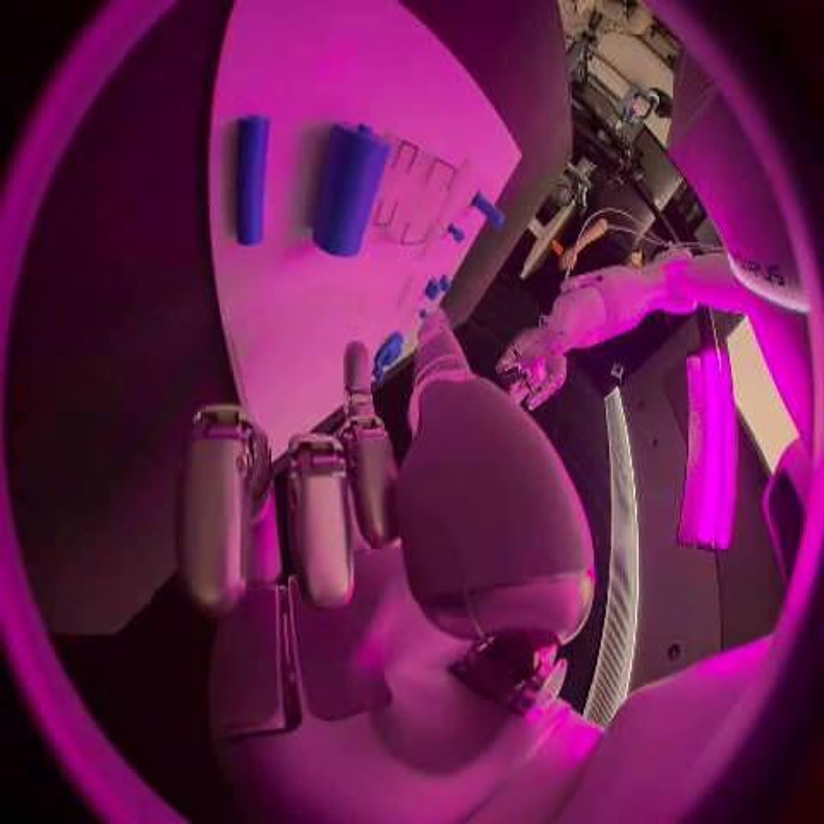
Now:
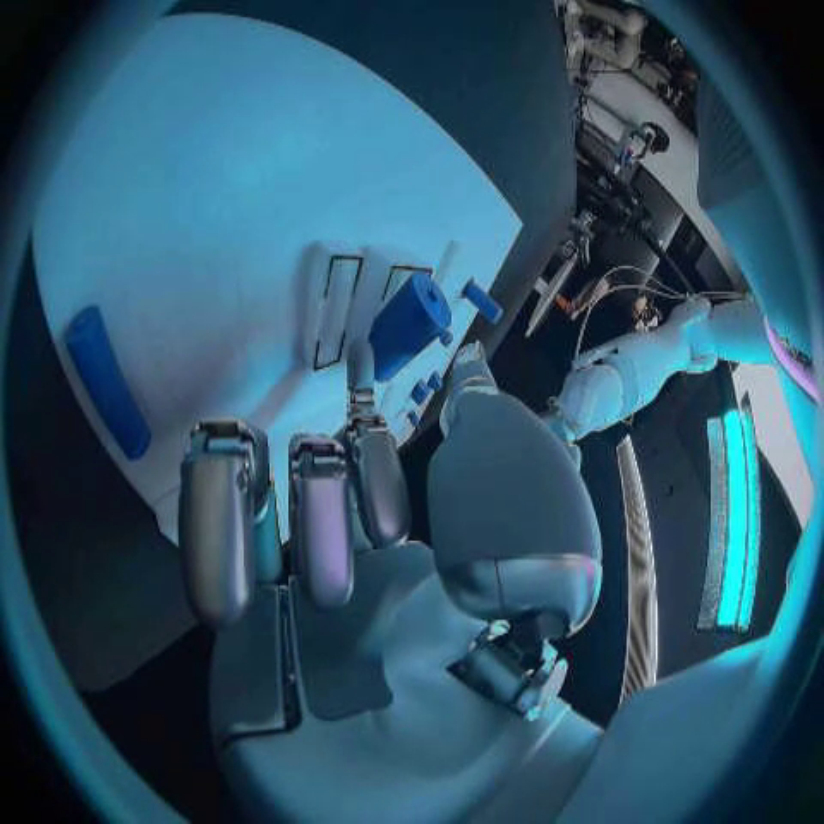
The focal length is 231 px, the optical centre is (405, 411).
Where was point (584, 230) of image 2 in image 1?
[583, 178]
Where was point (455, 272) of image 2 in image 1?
[468, 184]
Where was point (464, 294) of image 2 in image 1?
[474, 203]
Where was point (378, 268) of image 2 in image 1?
[425, 159]
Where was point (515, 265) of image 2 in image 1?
[514, 192]
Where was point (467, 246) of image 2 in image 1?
[478, 163]
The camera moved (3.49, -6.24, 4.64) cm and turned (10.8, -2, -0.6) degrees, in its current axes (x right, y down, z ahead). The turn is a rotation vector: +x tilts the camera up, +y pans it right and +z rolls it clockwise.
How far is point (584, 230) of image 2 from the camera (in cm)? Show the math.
Same point in image 1: (583, 178)
Lens distortion: too large to triangulate
Depth by eye ~ 86.2 cm
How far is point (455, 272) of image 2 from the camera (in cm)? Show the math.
Same point in image 1: (468, 184)
Lens distortion: too large to triangulate
Depth by eye ~ 19.8 cm
